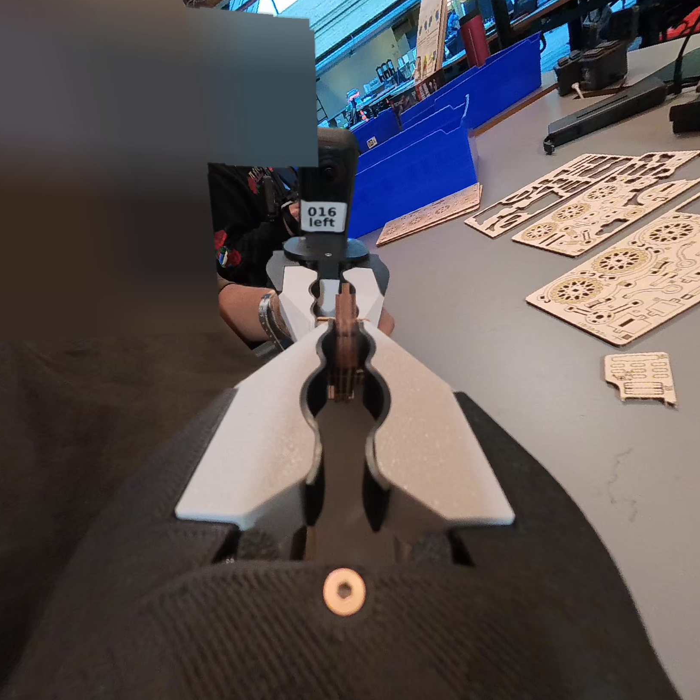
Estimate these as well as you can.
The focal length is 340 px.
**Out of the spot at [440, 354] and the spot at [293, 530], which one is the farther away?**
spot at [440, 354]

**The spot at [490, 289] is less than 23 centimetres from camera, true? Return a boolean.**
False

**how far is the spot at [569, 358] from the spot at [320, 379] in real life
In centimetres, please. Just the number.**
20.0

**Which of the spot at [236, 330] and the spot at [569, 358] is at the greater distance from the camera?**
spot at [236, 330]

